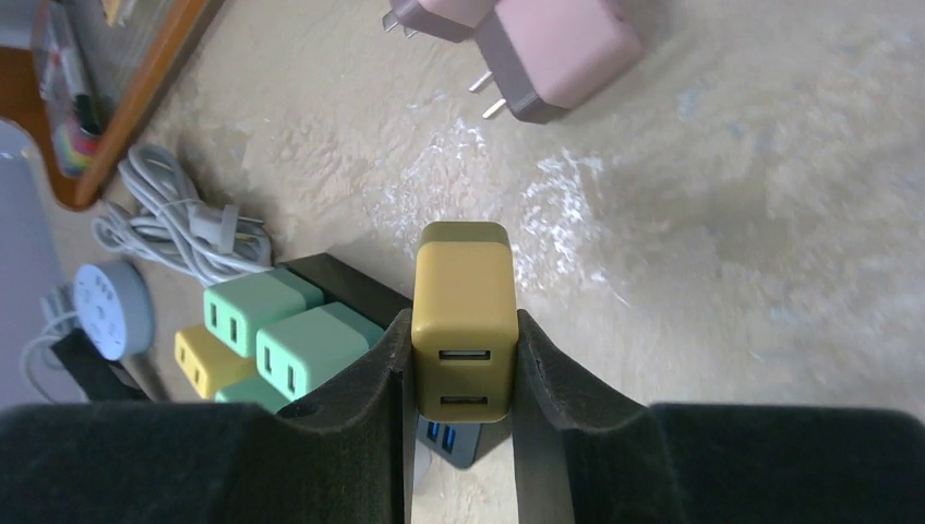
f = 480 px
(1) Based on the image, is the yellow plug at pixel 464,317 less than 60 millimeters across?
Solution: Yep
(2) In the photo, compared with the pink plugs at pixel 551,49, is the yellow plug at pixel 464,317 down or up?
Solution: down
